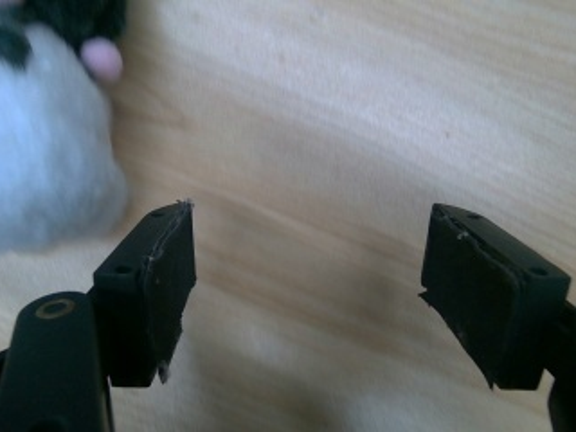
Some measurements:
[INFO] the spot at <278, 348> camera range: 11.6cm
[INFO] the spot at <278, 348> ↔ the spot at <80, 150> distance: 7.6cm
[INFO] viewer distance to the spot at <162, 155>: 11.8cm
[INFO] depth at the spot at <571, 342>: 6.5cm
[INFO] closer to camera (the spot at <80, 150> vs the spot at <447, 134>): the spot at <80, 150>
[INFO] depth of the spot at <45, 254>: 11.5cm
